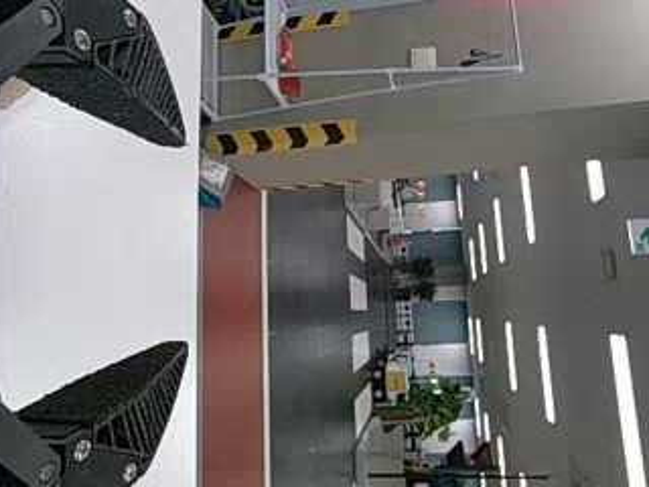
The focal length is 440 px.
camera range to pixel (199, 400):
7 ft
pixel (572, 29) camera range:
7 ft
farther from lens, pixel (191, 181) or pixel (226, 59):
pixel (226, 59)
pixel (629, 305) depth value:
11 ft
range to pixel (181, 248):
2 ft
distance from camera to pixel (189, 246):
2 ft
